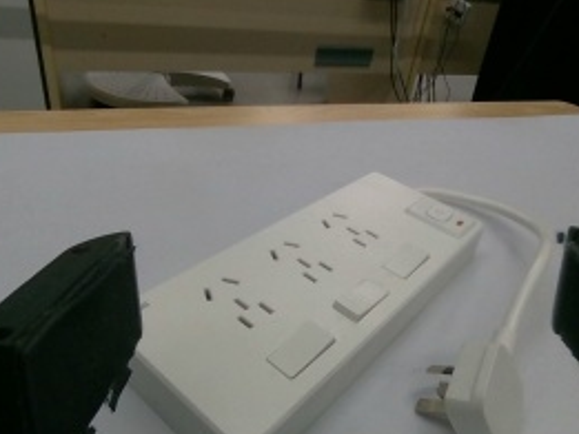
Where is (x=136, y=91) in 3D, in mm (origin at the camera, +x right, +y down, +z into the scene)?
(-541, -442, 1711)

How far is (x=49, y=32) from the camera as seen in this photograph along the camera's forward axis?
1217 mm

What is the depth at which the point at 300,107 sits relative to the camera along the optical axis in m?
0.544

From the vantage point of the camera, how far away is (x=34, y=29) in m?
1.179

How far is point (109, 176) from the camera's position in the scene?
1.098ft

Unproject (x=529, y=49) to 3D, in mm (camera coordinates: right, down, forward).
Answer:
(696, -487, 1391)

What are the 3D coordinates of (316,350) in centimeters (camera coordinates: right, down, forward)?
(1.1, 5.5, 19.6)

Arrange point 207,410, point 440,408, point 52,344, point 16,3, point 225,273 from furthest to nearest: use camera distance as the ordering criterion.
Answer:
point 16,3 > point 225,273 > point 440,408 > point 207,410 > point 52,344

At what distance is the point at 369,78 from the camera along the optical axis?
1841 millimetres

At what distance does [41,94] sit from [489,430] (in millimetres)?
1358

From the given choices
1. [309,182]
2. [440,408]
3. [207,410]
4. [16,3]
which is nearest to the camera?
[207,410]

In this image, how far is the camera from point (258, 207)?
1.076 feet

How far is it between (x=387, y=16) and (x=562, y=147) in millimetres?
1167

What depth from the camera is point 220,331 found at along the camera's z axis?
7.84 inches

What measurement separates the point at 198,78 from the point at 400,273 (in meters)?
1.865

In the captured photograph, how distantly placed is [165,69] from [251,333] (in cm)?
131.6

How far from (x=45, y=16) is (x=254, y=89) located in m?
1.066

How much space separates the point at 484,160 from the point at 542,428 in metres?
0.282

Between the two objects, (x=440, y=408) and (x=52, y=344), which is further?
(x=440, y=408)

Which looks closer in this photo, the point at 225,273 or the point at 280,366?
the point at 280,366

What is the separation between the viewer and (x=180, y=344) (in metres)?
0.191

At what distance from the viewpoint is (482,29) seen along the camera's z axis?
5.466ft

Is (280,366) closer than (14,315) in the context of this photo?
No
